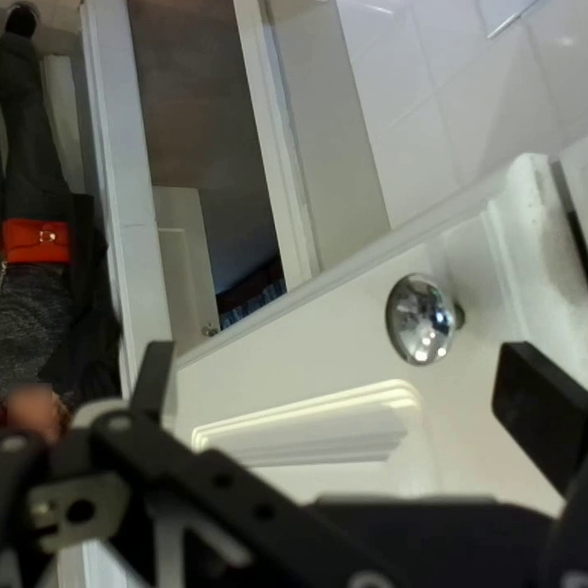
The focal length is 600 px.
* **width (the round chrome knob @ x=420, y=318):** 2.9 cm
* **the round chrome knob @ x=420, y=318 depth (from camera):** 20.5 cm
